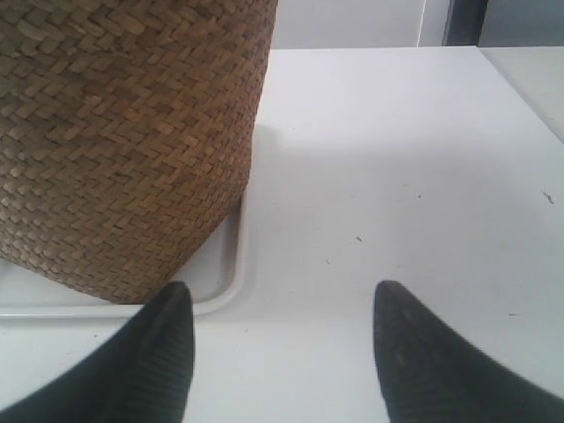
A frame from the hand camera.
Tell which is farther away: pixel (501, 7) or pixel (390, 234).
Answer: pixel (501, 7)
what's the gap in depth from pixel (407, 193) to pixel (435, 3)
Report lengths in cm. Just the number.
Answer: 64.9
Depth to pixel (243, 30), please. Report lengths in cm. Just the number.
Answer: 24.8
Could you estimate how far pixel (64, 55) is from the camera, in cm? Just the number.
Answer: 19.6
